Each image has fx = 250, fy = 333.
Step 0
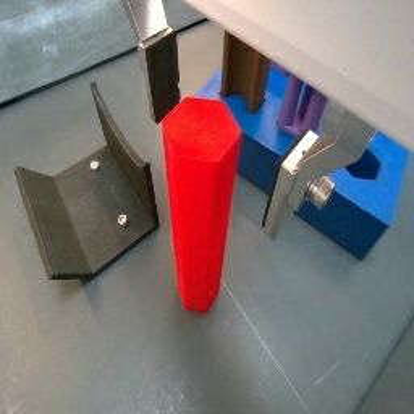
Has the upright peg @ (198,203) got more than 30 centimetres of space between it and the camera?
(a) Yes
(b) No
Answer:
b
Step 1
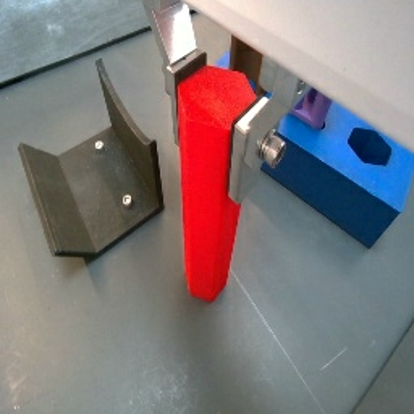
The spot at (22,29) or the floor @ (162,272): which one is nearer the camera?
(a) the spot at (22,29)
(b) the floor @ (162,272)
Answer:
b
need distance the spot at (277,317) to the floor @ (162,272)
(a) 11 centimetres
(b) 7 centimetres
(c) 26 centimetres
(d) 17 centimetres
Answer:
a
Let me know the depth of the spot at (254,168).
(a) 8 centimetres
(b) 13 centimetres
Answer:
b
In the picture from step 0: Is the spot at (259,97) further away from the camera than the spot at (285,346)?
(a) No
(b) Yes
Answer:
b
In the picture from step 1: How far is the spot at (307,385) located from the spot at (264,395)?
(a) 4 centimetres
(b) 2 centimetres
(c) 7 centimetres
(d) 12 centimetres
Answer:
a
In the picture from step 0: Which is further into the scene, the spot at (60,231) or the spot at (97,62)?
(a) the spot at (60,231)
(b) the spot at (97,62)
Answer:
b
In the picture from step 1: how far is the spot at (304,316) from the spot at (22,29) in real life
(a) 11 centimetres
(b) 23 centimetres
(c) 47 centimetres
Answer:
c
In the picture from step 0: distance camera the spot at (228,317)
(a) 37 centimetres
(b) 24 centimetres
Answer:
b
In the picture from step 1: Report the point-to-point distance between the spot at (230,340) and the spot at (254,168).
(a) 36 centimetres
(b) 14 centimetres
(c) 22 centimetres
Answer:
b
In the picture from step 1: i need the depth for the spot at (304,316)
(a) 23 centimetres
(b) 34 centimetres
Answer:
a
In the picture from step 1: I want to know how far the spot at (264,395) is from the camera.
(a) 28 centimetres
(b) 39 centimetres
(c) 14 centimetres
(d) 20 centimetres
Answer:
d
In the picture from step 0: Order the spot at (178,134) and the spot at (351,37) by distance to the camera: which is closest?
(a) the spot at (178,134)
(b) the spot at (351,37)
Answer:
b
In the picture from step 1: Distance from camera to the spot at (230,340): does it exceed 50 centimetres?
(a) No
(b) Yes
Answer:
a
